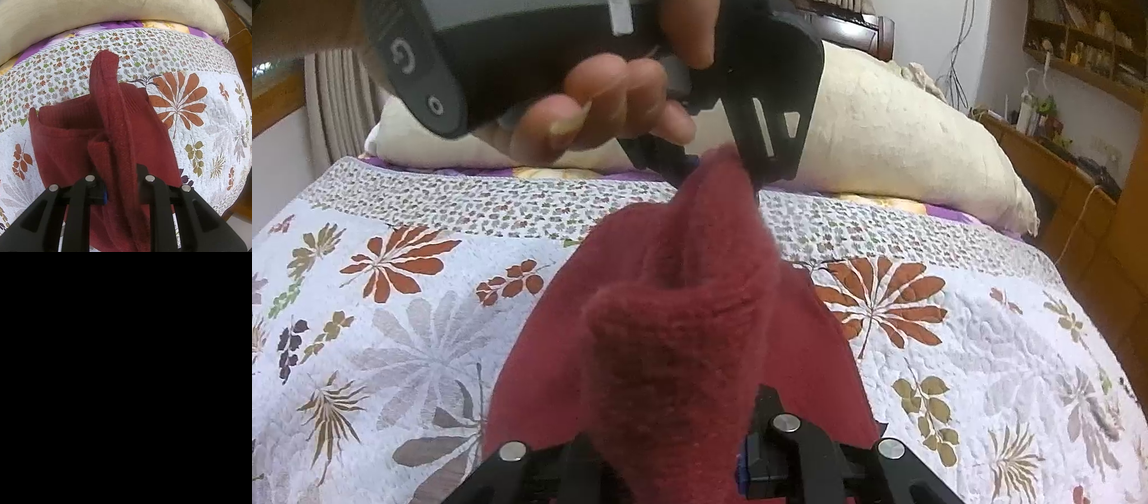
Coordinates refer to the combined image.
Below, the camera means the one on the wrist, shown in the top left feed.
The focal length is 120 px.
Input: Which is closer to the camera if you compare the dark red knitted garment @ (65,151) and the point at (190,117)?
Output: That's the dark red knitted garment @ (65,151).
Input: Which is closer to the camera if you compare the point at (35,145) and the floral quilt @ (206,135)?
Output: That's the point at (35,145).
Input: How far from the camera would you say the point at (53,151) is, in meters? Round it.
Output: 0.17 meters, roughly.
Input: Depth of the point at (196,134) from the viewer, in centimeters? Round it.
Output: I'd estimate 25 centimeters.
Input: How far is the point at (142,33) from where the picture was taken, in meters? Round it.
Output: I'd estimate 0.25 meters.
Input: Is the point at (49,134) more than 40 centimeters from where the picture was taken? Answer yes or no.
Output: No
